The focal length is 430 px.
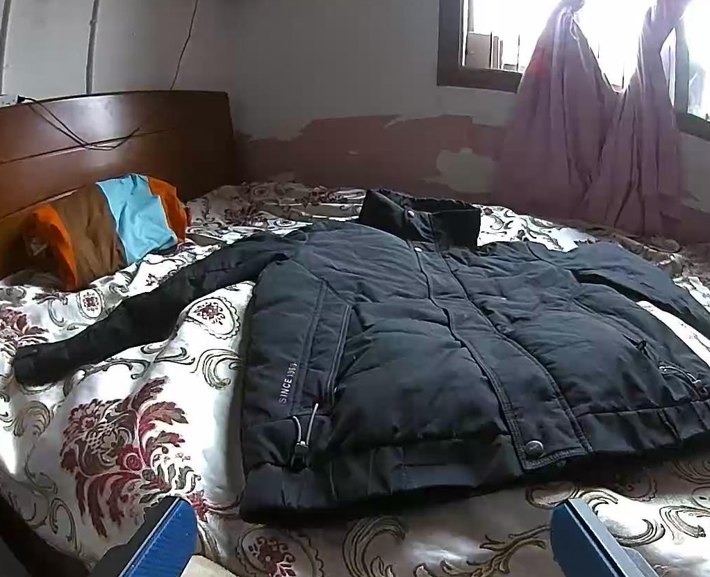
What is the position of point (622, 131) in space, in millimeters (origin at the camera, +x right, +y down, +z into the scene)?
(872, -583, 1176)

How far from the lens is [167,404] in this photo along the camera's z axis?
363 millimetres

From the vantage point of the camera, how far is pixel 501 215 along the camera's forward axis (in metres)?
1.170

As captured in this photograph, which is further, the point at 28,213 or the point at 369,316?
the point at 28,213

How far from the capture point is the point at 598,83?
46.43 inches

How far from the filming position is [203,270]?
58.5cm

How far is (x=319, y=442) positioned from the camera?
12.19 inches

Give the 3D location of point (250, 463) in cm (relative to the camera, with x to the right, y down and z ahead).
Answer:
(-8.3, 13.2, 30.3)

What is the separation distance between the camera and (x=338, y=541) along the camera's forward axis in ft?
0.862

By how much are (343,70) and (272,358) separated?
1.458 m

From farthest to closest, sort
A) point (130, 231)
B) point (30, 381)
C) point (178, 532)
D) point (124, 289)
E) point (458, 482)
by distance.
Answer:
point (130, 231)
point (124, 289)
point (30, 381)
point (458, 482)
point (178, 532)

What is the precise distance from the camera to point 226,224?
134.5 cm

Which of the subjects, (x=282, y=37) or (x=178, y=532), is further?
(x=282, y=37)

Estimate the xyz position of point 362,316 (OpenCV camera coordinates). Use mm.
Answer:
(9, 31, 474)

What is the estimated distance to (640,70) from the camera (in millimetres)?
1108

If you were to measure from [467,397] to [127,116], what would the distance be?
135.8cm

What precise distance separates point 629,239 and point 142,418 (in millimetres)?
1350

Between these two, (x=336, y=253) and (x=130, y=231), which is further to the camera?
(x=130, y=231)

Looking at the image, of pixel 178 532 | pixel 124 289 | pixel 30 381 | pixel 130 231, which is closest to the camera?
pixel 178 532

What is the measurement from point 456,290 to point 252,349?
0.334 metres

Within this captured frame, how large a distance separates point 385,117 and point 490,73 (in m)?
0.423

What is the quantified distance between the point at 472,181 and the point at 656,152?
68.2cm

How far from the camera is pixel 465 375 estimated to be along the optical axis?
1.168 ft
